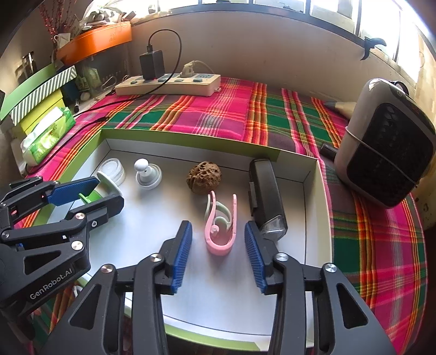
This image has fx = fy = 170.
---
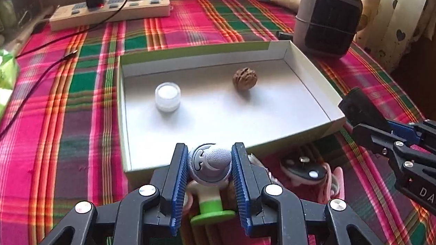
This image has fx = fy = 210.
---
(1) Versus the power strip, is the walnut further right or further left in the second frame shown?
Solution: Right.
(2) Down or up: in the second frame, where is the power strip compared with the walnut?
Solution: Up.
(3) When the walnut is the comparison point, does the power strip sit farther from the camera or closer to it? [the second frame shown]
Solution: Farther.
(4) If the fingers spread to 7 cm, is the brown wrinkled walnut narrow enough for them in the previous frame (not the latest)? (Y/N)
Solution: Y.
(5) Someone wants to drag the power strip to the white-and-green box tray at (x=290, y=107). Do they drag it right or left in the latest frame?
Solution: Right.
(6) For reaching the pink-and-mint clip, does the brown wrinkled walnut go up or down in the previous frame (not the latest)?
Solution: Down.
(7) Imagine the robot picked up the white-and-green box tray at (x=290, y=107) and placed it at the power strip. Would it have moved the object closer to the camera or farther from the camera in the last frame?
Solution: Farther.
